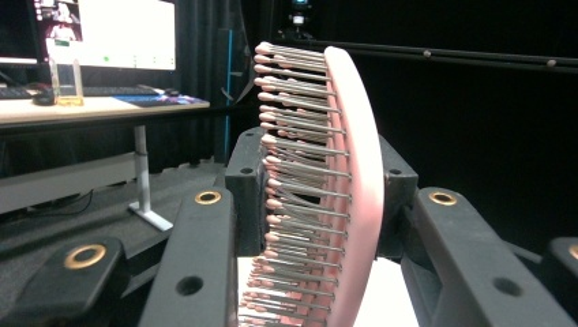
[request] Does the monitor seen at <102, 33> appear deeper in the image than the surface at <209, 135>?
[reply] no
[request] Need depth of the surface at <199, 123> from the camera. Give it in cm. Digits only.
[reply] 239
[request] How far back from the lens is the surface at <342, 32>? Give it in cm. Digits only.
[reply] 117
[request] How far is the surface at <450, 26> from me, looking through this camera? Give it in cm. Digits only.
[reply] 94
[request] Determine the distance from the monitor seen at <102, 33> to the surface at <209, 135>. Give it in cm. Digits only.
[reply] 125
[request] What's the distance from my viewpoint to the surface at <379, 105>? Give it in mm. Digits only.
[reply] 1135
